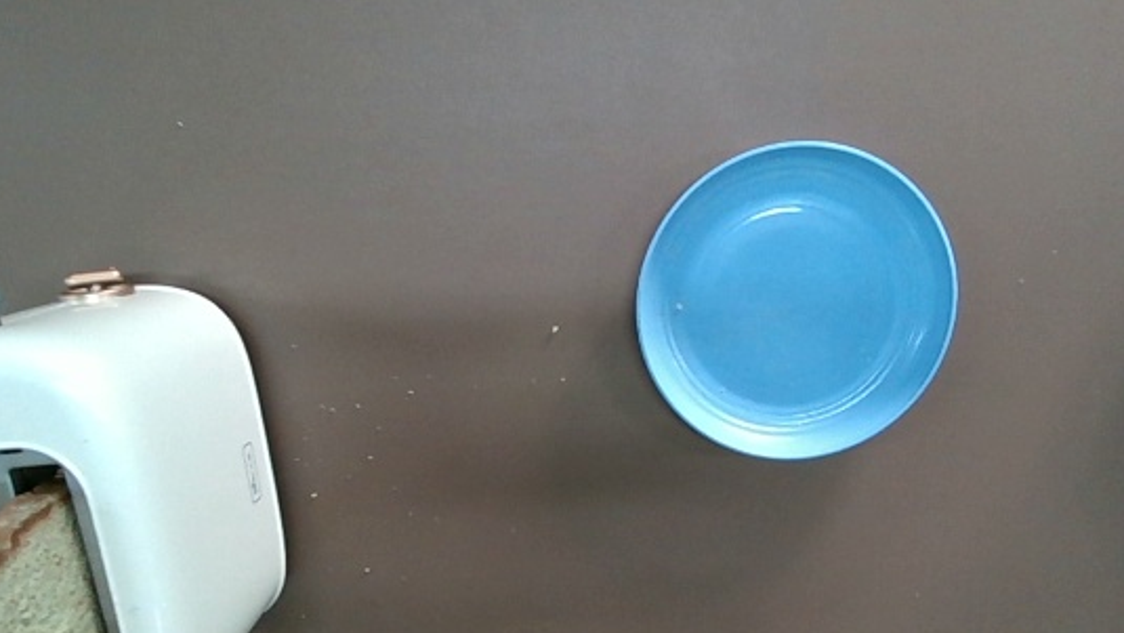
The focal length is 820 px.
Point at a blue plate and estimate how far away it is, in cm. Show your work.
Pixel: (797, 299)
Edge pixels: (635, 300), (956, 300)
Apparent size = 956 − 635 = 321 px
Actual size ≈ 19.8 cm
Depth = focal length × actual size / apparent size = 820 × 19.8 / 321 = 50.6 cm
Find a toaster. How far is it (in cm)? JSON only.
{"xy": [158, 474], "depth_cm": 39.7}
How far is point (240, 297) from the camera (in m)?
0.514
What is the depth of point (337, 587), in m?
0.566
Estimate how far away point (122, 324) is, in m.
0.419
